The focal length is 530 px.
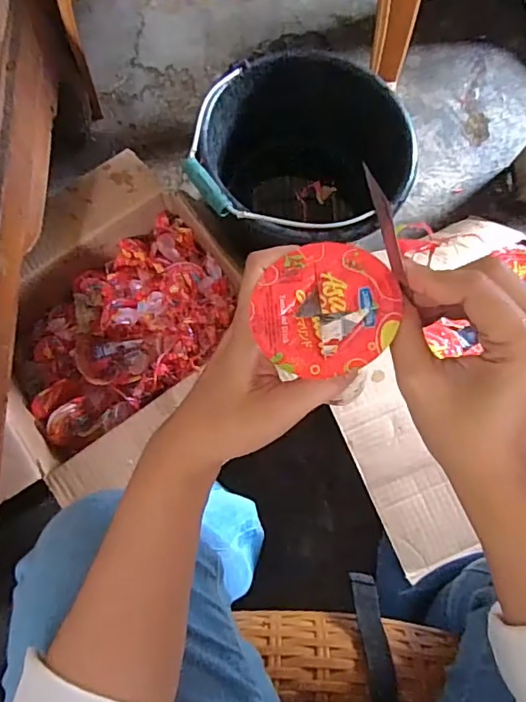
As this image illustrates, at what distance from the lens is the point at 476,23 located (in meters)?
1.01

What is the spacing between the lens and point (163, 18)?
0.99 m

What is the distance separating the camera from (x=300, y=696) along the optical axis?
0.41 metres

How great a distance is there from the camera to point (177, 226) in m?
0.79

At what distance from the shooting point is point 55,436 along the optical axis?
71.0 centimetres

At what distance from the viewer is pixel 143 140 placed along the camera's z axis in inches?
35.80

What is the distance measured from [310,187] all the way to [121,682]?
691 mm

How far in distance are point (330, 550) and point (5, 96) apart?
71.9 centimetres

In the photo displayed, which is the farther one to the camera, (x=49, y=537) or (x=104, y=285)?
(x=104, y=285)

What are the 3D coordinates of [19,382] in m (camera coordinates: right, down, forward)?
(-0.346, 0.045, 0.745)

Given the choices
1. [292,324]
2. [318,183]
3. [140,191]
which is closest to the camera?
[292,324]

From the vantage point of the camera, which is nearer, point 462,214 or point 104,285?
point 104,285

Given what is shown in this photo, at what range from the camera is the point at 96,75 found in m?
0.94

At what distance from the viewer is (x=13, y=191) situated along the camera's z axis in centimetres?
61.0

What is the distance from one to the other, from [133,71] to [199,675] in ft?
3.16

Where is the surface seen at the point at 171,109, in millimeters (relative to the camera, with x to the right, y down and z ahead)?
(-162, -428, 933)

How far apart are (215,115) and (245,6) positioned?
0.48 metres

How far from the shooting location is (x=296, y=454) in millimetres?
770

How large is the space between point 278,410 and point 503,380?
106 mm

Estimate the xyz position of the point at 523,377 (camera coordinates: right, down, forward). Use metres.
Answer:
(0.110, 0.011, 0.222)

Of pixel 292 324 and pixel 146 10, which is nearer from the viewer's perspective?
pixel 292 324

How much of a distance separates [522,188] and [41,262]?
29.57 inches

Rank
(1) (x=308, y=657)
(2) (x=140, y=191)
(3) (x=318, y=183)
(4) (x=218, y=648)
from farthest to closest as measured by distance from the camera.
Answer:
(3) (x=318, y=183) → (2) (x=140, y=191) → (1) (x=308, y=657) → (4) (x=218, y=648)
